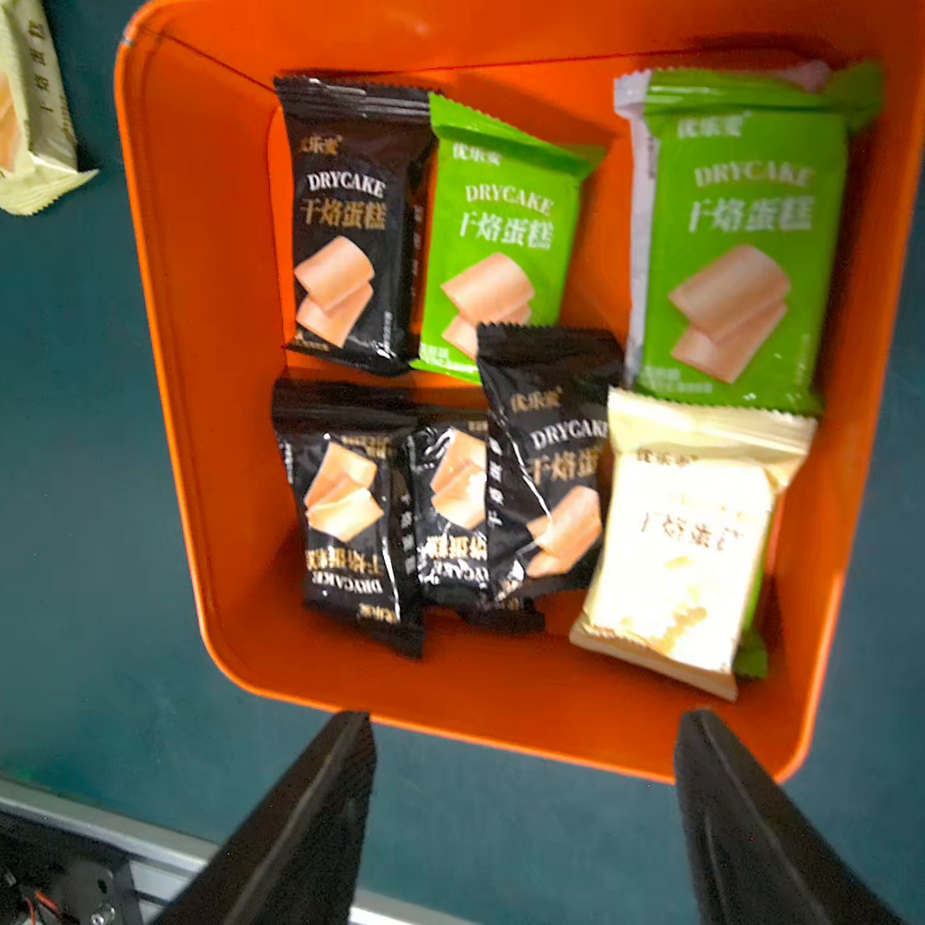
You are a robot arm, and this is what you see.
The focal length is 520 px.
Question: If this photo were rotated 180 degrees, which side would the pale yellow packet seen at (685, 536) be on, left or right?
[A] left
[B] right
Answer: A

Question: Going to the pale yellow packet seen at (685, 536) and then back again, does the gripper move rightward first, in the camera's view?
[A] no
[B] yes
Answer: B

